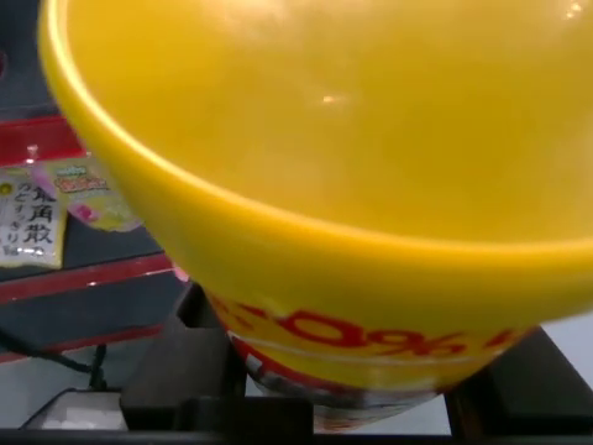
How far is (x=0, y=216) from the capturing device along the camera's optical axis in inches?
27.34

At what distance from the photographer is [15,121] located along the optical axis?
32.2cm

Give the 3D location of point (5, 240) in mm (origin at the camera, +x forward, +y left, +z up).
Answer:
(685, 493, -30)

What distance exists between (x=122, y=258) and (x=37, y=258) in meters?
0.136

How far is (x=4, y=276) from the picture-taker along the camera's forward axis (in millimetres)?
691

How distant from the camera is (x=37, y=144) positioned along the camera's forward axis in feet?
1.108

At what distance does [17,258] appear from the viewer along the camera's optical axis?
682 mm

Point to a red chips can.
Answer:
(378, 161)

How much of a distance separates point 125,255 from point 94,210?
98mm

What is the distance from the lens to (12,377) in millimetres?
1080

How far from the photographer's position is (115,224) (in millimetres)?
702

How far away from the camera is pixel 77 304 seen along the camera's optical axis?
1.058m

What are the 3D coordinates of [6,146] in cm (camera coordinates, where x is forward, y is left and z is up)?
(33.4, 23.9, 6.3)
